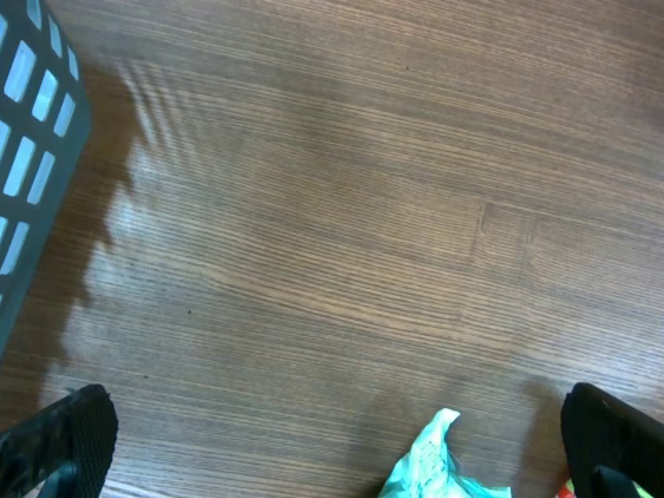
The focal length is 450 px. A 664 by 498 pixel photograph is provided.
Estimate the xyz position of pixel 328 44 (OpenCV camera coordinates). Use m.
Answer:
(-0.002, -0.136, 0.298)

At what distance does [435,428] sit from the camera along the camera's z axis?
0.250 metres

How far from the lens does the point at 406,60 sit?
302mm

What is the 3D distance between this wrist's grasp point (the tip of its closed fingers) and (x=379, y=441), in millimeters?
202

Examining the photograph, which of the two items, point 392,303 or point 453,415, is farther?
point 392,303

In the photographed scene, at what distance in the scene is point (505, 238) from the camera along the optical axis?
29.6cm

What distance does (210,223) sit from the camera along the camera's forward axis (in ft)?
0.916

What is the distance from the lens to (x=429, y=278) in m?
0.289

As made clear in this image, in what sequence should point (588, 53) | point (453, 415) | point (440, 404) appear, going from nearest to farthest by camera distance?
point (453, 415)
point (440, 404)
point (588, 53)

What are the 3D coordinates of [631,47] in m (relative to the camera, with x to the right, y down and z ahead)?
(0.219, -0.147, 0.320)

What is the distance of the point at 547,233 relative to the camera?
300 millimetres

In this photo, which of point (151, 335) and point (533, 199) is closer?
point (151, 335)

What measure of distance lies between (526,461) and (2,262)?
31.5cm

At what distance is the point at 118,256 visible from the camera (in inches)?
10.72

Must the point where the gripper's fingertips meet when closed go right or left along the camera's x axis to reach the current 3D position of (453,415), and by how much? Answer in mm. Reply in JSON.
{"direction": "right", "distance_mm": 69}

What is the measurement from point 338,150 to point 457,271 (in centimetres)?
11.1

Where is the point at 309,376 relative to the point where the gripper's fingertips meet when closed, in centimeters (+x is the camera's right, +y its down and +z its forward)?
(-1.5, 4.5, 18.1)

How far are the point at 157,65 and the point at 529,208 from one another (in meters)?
0.260

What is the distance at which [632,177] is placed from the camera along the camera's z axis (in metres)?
0.310

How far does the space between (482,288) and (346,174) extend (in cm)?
11.5

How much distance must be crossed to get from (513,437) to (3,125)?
31.8cm

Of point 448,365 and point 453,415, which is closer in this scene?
point 453,415

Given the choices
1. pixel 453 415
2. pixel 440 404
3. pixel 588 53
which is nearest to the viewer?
pixel 453 415

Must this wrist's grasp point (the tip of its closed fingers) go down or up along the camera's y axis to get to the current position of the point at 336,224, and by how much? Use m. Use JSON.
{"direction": "up", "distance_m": 0.049}

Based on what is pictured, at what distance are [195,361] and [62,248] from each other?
10.4cm

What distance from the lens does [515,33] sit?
312 millimetres

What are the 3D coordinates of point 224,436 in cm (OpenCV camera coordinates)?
(-6.4, 11.2, 26.8)
